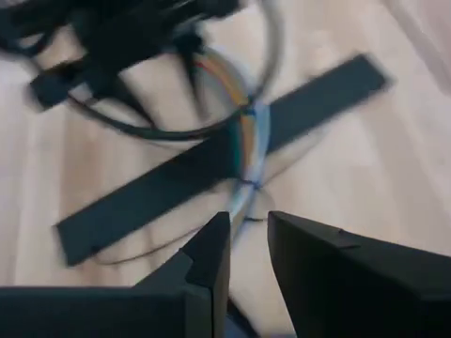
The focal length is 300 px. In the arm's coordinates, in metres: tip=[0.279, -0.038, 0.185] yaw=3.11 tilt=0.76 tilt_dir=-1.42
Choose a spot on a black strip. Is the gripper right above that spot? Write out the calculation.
Black strip: pixel (190, 174)
Going straight down, the gripper lands at: (265, 266)
Offset right in the picture ≈ -0.075 m
Offset up in the picture ≈ 0.095 m
Picture right, in the arm's axes = (cos(yaw), sin(yaw)) = (cos(3.11), sin(3.11)) = (-1.000, 0.032)
Picture up, in the arm's axes = (-sin(yaw), cos(yaw)) = (-0.032, -1.000)
Move = offset right · picture right + offset up · picture up = -0.075 · (-1.000, 0.032) + 0.095 · (-0.032, -1.000) = (0.072, -0.097) m
New position = tip + move = (0.279, -0.038) + (0.072, -0.097) = (0.351, -0.135) m
Length of the move = √(0.072² + (-0.097)²) = 0.121 m
Lined up (within 0.02 m)? 0.121 ≥ 0.02, so no
